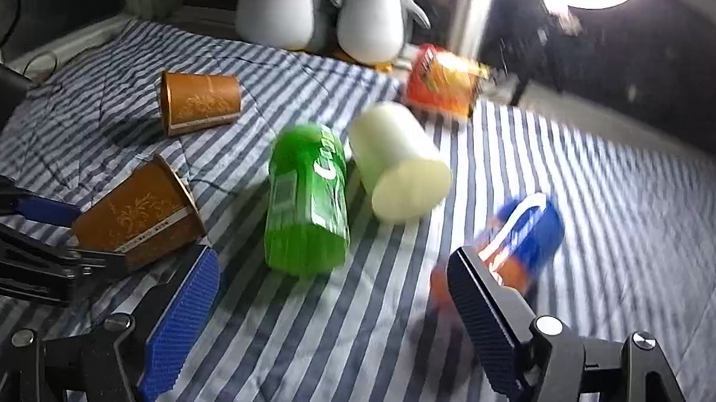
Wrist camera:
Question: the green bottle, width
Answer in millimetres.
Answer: Approximately 55 mm

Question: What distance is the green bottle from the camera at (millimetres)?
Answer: Approximately 233 mm

